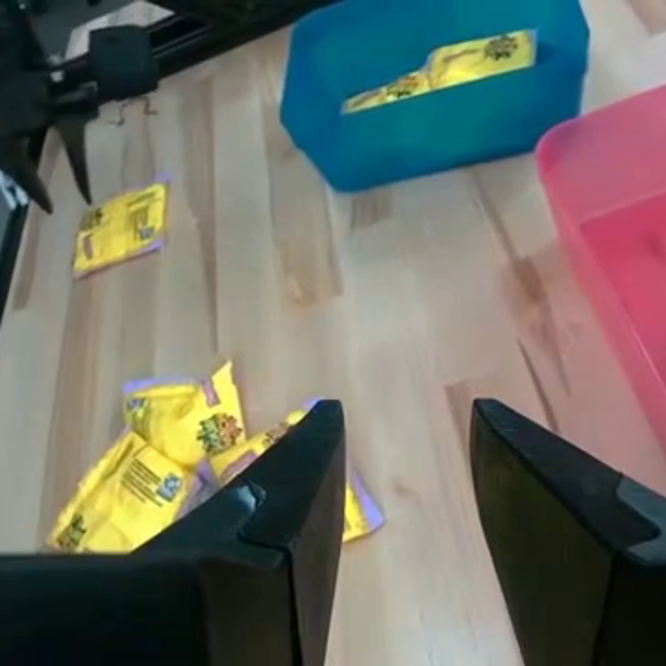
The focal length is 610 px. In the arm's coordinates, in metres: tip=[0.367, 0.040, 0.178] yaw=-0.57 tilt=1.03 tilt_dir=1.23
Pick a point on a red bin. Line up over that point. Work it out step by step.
Red bin: pixel (646, 137)
Where the gripper would land: (545, 618)
Gap right in the image ≈ 0.091 m
Gap up in the image ≈ 0.210 m
Image right, in the arm's axes = (cos(yaw), sin(yaw)) = (cos(-0.57), sin(-0.57)) = (0.842, -0.540)
Image up, in the arm's axes = (-sin(yaw), cos(yaw)) = (0.540, 0.842)
Move = gap right * image right + gap up * image up = 0.091 * (0.842, -0.540) + 0.210 * (0.540, 0.842) = (0.190, 0.128) m
Goal = tip + move = (0.367, 0.040) + (0.190, 0.128) = (0.557, 0.168) m
Length of the move = sqrt(0.190^2 + 0.128^2) = 0.229 m
Lined up to begin with (within 0.02 m)? 0.229 >= 0.02, so no
